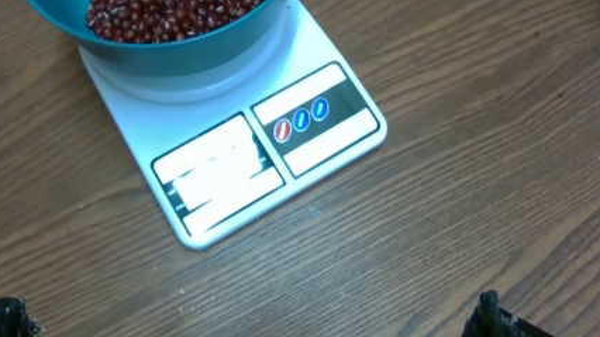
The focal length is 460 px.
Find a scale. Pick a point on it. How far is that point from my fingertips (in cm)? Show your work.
Where the fingertips would meet: pixel (249, 325), depth ≈ 9.5 cm
Scale: pixel (241, 131), depth ≈ 29.3 cm
Ahead = object depth - fingertip depth = 29.3 - 9.5 = 19.8 cm
Right of the fingertips ≈ -0.7 cm
Down from the fingertips ≈ -5.4 cm
Total distance = √(ahead² + right² + down²) = √(19.8² + (-0.7)² + (-5.4)²) = 20.5 cm
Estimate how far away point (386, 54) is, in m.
0.33
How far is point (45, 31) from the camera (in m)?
0.35
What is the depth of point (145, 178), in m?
0.31
